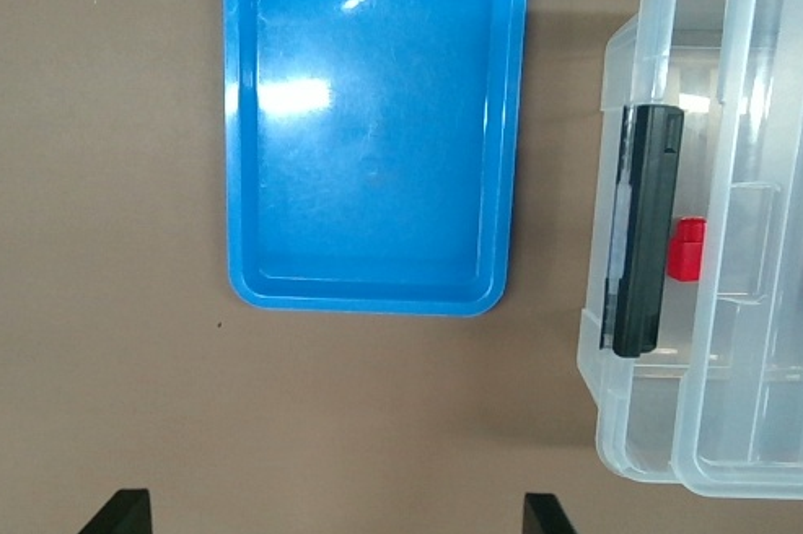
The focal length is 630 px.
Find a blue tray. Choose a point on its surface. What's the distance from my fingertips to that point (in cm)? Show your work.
Where the fingertips would meet: at (336, 530), depth ≈ 16.4 cm
Blue tray: at (373, 49), depth ≈ 57.8 cm
Forward = object depth - fingertip depth = 57.8 - 16.4 = 41.4 cm
Right of the fingertips ≈ 0.8 cm
Down from the fingertips ≈ -28.4 cm
Distance = sqrt(forward^2 + right^2 + down^2) = sqrt(41.4^2 + 0.8^2 + (-28.4)^2) = 50.2 cm
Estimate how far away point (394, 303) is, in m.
0.604
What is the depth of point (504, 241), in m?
0.587
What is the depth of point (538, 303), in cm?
62.6
